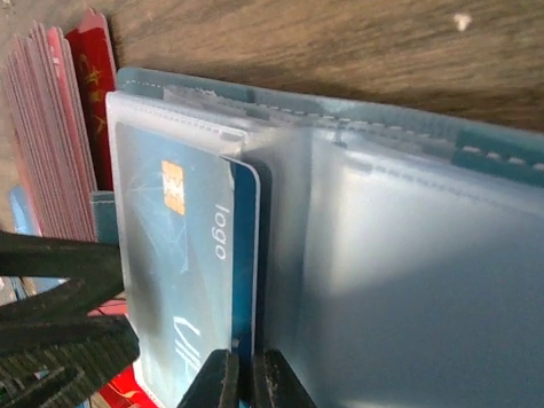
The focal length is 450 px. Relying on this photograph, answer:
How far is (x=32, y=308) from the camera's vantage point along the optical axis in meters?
0.137

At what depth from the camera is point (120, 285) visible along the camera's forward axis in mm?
139

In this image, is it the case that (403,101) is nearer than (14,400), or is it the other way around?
(403,101)

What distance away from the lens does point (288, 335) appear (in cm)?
9.1

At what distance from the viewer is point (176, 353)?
11.4 cm

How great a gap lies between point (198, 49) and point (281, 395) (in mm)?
77

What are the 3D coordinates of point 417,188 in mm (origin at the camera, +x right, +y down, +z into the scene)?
(21, -2, 66)

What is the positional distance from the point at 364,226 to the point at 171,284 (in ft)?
0.182

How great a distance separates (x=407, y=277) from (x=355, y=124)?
0.086 ft

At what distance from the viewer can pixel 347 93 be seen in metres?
0.079

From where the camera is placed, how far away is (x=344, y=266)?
0.253ft

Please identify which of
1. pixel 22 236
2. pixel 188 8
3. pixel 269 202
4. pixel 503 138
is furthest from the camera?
pixel 22 236

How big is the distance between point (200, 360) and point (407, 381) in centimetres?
5.1

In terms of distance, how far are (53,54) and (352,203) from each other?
0.412 ft

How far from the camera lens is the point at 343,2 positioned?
0.248 ft

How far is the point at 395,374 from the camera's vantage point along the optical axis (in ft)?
0.248

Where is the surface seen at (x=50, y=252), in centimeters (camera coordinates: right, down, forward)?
(-6.3, 1.4, 12.3)

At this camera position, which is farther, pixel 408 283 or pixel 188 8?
pixel 188 8

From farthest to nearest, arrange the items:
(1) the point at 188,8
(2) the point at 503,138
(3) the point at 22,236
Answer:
1. (3) the point at 22,236
2. (1) the point at 188,8
3. (2) the point at 503,138

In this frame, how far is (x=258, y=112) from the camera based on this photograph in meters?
0.089

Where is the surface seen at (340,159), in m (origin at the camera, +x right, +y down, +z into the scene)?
(0.011, -0.007, 0.073)

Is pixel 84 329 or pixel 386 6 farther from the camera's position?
pixel 84 329

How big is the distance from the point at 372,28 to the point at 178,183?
0.049 metres
